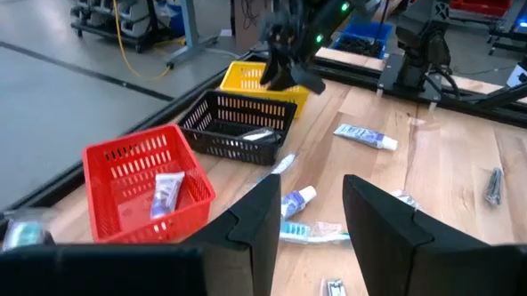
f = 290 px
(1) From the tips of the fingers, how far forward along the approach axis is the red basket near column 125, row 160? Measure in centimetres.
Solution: 24.1
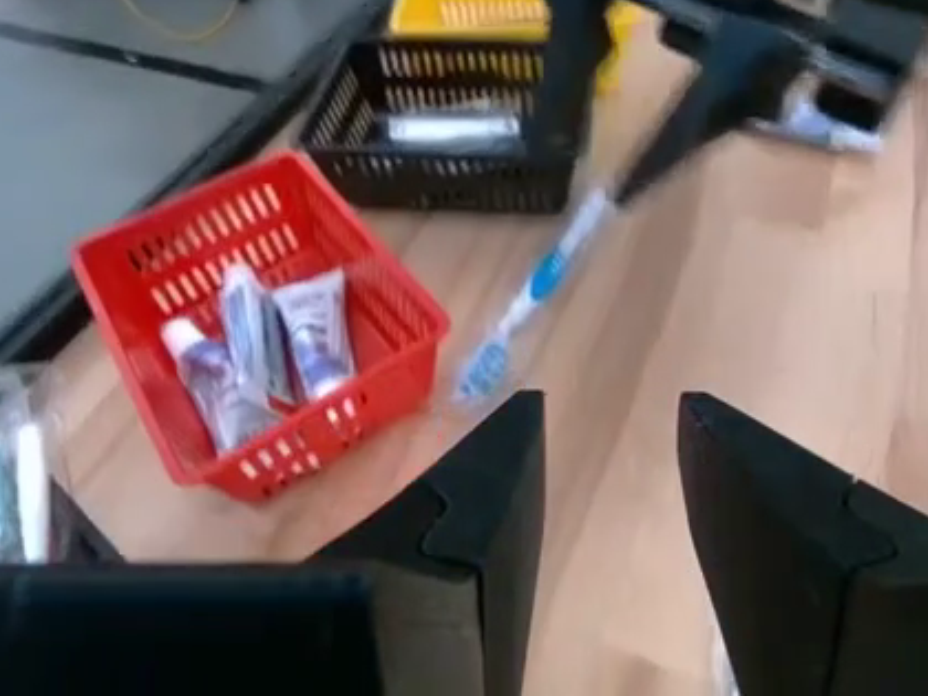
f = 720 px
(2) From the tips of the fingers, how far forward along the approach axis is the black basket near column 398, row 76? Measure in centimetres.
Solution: 36.8
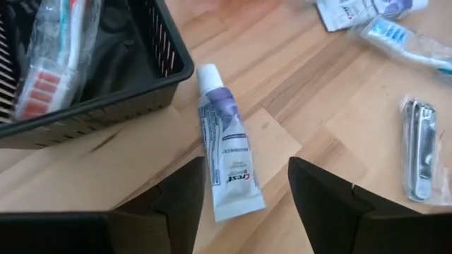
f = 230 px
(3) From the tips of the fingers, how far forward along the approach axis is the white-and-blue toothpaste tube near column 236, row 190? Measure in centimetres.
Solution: 1.9
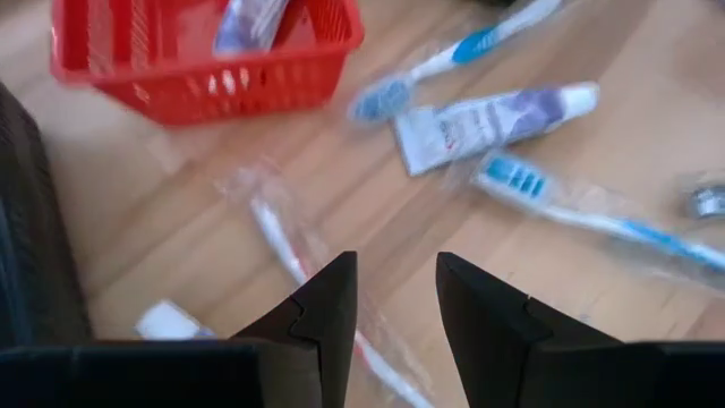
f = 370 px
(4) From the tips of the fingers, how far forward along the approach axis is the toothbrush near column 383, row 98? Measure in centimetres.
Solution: 9.6
